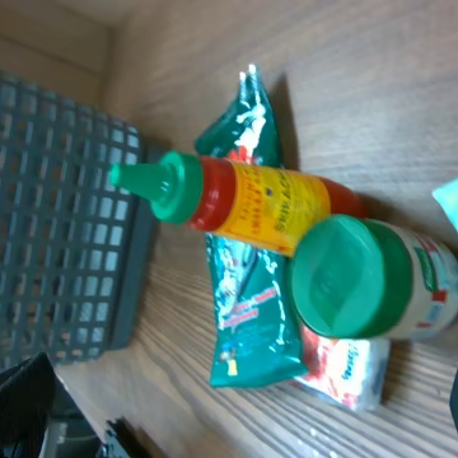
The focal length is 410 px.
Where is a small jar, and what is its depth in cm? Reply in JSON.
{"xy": [377, 279], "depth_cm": 19.8}
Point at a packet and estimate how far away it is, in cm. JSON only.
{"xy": [258, 347], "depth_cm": 32.7}
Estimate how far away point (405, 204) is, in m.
0.28
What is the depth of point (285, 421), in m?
0.34
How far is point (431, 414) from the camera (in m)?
0.25
